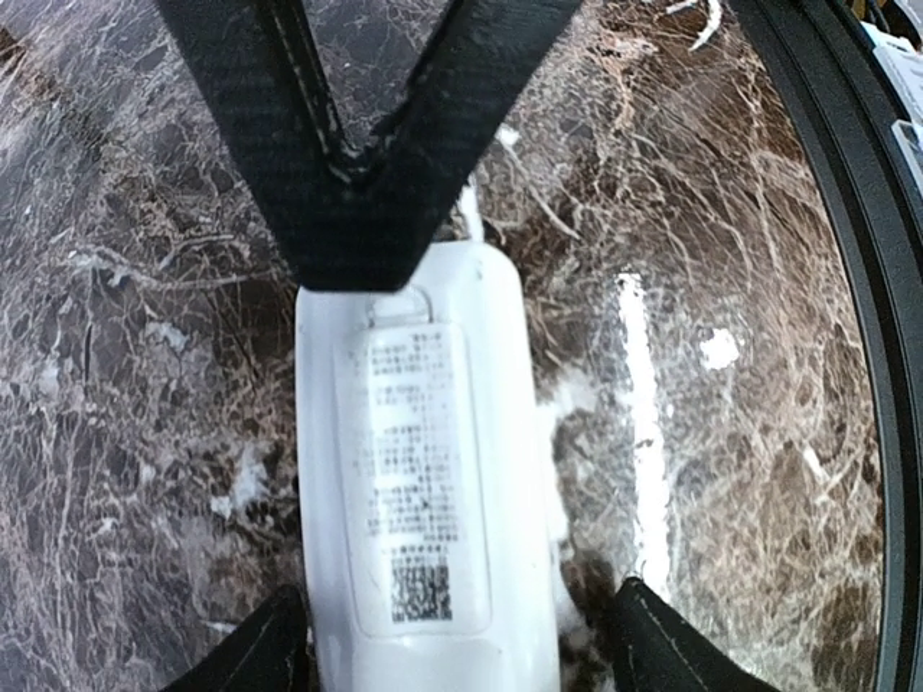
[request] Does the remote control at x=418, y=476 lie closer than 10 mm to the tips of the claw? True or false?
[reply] false
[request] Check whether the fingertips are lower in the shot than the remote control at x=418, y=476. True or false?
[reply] true
